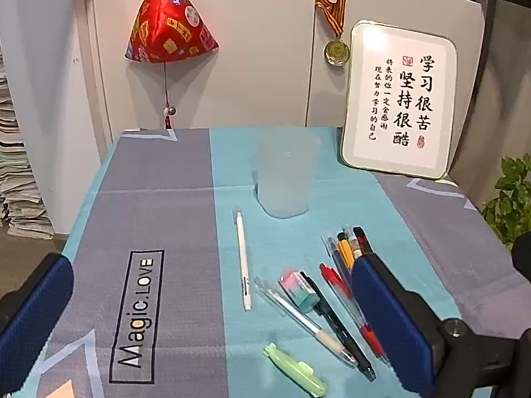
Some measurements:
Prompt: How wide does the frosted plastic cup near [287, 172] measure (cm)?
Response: 7.4 cm

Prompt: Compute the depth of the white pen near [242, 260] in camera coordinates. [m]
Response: 0.353 m

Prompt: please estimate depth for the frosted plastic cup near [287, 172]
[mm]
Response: 380 mm

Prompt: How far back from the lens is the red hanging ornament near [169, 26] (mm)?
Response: 595 mm

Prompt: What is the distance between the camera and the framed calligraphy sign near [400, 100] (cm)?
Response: 47.4 cm

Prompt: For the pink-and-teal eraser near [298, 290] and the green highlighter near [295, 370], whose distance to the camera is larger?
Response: The pink-and-teal eraser

